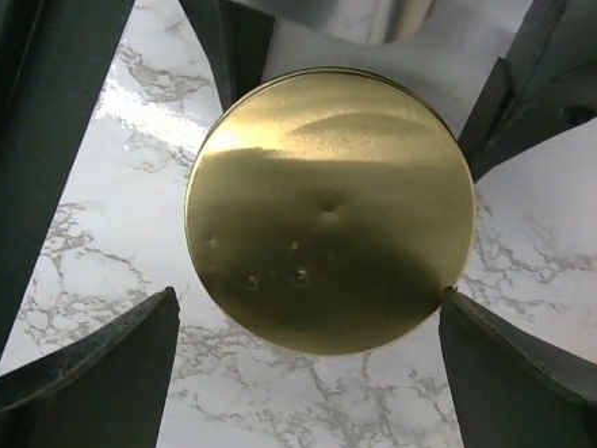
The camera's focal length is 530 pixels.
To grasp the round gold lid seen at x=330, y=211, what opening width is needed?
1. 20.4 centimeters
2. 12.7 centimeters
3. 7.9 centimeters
3
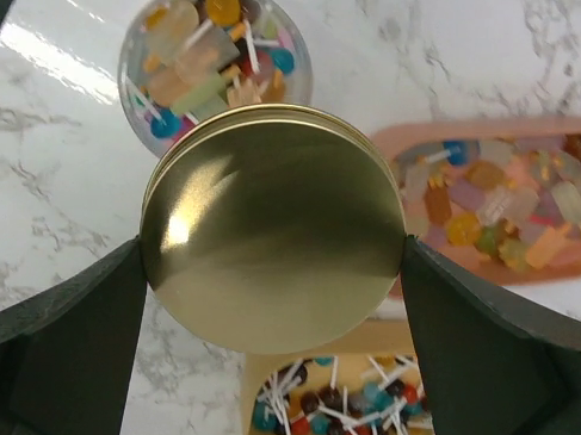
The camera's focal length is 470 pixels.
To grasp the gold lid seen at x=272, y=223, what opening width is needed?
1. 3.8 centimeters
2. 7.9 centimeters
2
